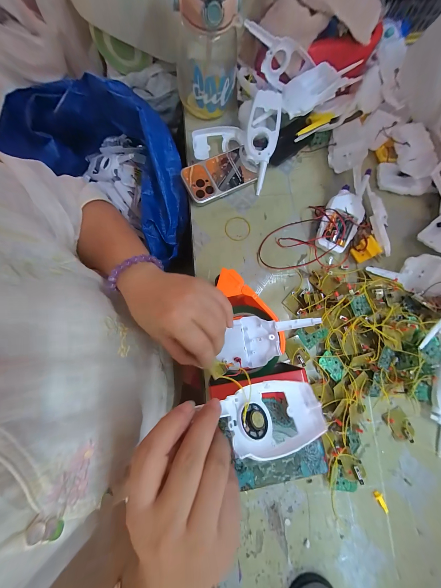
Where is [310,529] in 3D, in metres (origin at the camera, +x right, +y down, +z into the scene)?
(0.125, 0.328, 0.283)

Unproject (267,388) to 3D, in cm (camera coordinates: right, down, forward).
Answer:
(5.0, 10.0, 21.5)

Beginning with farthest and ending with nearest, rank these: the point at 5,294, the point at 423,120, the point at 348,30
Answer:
1. the point at 423,120
2. the point at 348,30
3. the point at 5,294

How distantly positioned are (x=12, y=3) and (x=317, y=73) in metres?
1.09

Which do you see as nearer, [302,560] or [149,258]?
[149,258]

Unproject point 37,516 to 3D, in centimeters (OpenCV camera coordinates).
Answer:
(-13.2, 16.1, 14.7)

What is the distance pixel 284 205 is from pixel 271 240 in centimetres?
7.6

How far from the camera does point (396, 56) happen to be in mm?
350

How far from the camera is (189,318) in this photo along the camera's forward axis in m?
0.18

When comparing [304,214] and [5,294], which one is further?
[304,214]

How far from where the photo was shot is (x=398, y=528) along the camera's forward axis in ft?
0.94

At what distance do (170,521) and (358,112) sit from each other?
0.64m

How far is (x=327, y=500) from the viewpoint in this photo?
11.46 inches

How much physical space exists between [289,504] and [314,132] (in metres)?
0.63

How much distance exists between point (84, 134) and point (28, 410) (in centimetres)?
61.3

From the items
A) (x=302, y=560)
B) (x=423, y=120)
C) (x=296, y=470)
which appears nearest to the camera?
(x=296, y=470)

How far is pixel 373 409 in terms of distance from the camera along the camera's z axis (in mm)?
319

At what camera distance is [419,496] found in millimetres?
296

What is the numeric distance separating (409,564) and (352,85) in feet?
2.59

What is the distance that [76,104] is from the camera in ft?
1.30

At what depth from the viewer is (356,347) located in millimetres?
315

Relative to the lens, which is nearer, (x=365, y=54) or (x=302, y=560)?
(x=302, y=560)

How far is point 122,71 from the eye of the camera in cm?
52.0
